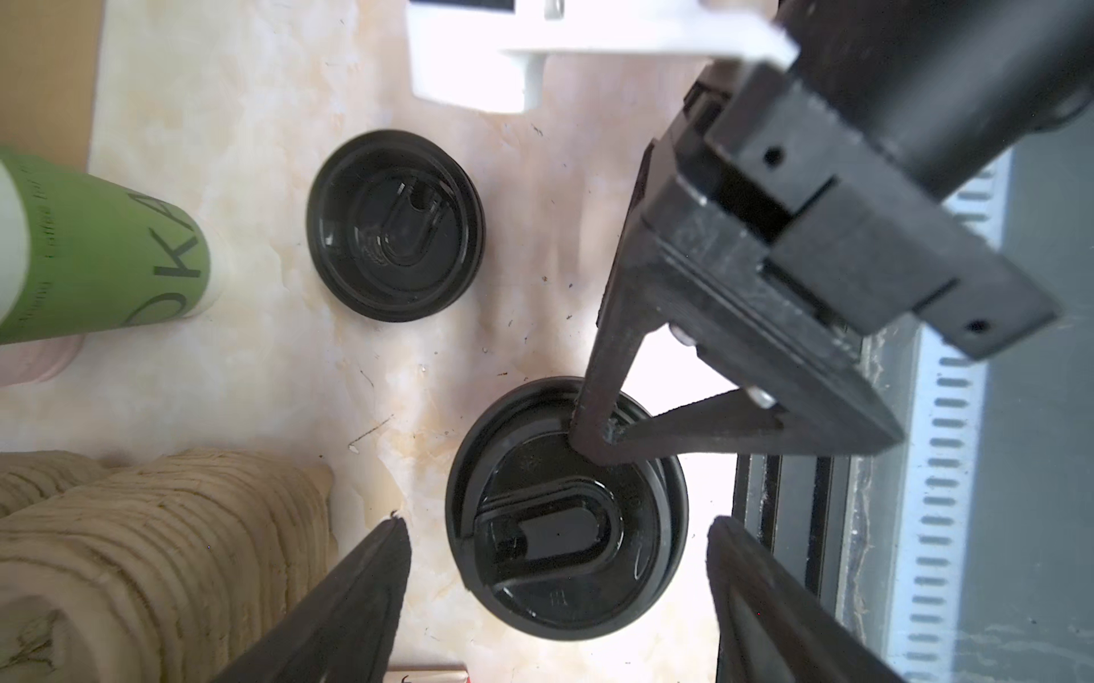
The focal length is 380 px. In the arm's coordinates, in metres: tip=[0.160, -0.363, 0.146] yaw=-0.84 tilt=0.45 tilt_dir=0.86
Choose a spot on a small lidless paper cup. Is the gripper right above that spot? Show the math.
Small lidless paper cup: pixel (108, 259)
Spot straight below the gripper: (557, 486)
Gap right in the picture ≈ -0.202 m
Gap up in the picture ≈ 0.077 m
Picture right, in the arm's axes = (cos(yaw), sin(yaw)) = (cos(-0.84), sin(-0.84)) = (0.667, -0.745)
Picture up, in the arm's axes = (-sin(yaw), cos(yaw)) = (0.745, 0.667)
Move = gap right · picture right + gap up · picture up = -0.202 · (0.667, -0.745) + 0.077 · (0.745, 0.667) = (-0.077, 0.202) m
Goal = tip + move = (0.160, -0.363) + (-0.077, 0.202) = (0.083, -0.161) m
Distance to move = √((-0.077)² + 0.202²) = 0.216 m
Lined up (within 0.02 m)? 0.216 ≥ 0.02, so no
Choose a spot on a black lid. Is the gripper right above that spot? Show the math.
Black lid: pixel (393, 202)
Spot straight below the gripper: (557, 486)
Gap right in the picture ≈ -0.095 m
Gap up in the picture ≈ 0.113 m
Picture right, in the arm's axes = (cos(yaw), sin(yaw)) = (cos(-0.84), sin(-0.84)) = (0.667, -0.745)
Picture up, in the arm's axes = (-sin(yaw), cos(yaw)) = (0.745, 0.667)
Move = gap right · picture right + gap up · picture up = -0.095 · (0.667, -0.745) + 0.113 · (0.745, 0.667) = (0.021, 0.146) m
Goal = tip + move = (0.160, -0.363) + (0.021, 0.146) = (0.181, -0.217) m
Distance to move = √(0.021² + 0.146²) = 0.148 m
Lined up (within 0.02 m)? 0.148 ≥ 0.02, so no
